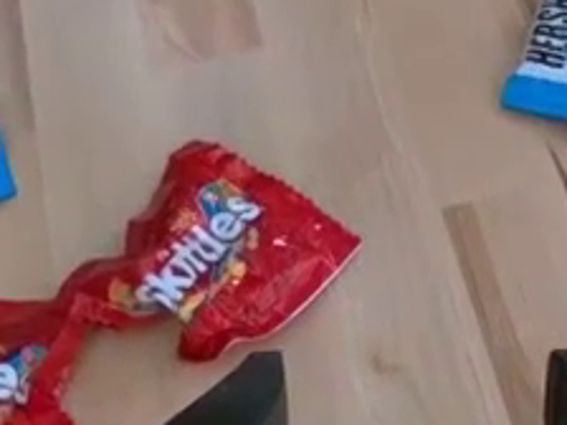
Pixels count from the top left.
**What is the range offset of the surface at 62,79 behind the surface at 375,355 (meters)? Round it.**
0.05

**Say the depth of the surface at 383,365. Give it in meters. Round it.**
0.26

**Distance of the surface at 224,408 from camera < 0.2 meters?**
yep

**Tell me which of the surface at 89,365 and the surface at 264,72 sits nearer to the lens.**
surface at 89,365

**If I'm looking through this camera, how far away is the surface at 94,261 (meters)? Round it.**
0.28

